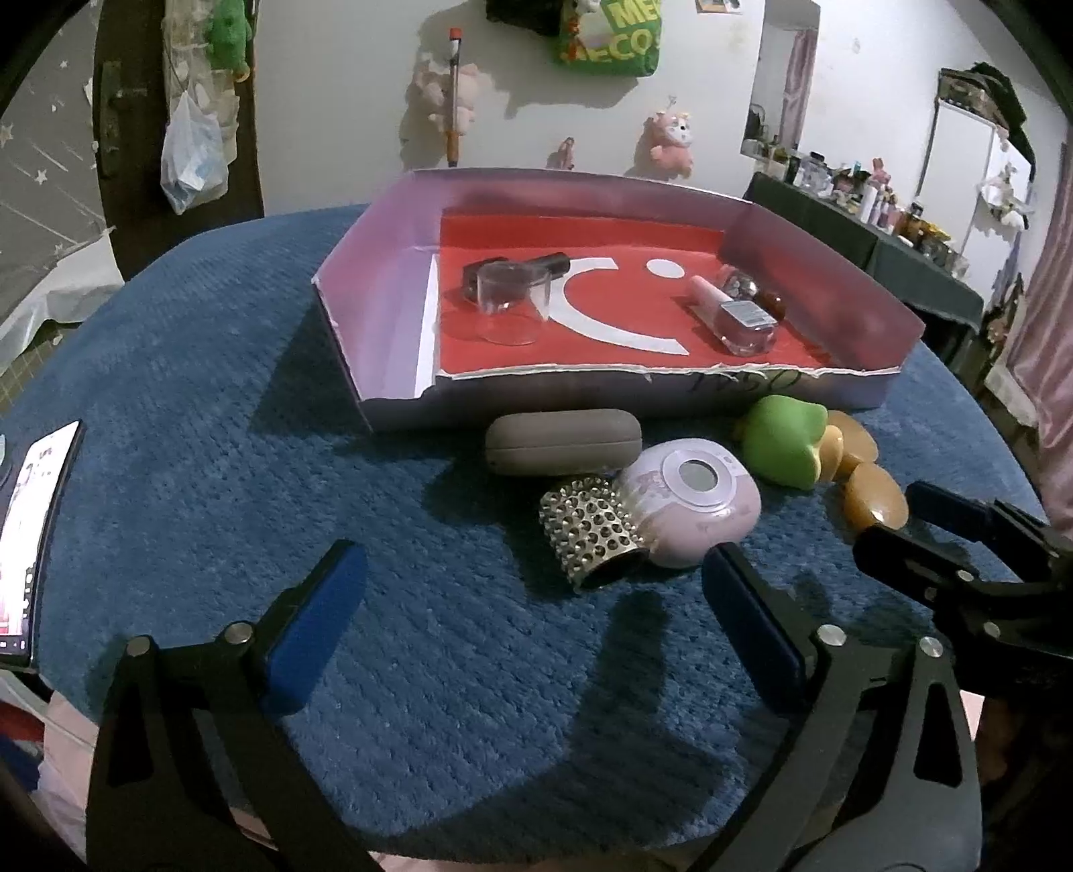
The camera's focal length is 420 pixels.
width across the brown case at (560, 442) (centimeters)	2.0
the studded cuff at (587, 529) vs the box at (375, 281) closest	studded cuff
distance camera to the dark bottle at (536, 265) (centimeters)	25.3
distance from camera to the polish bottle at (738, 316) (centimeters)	22.4
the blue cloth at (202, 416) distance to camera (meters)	0.160
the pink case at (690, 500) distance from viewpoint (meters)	0.123
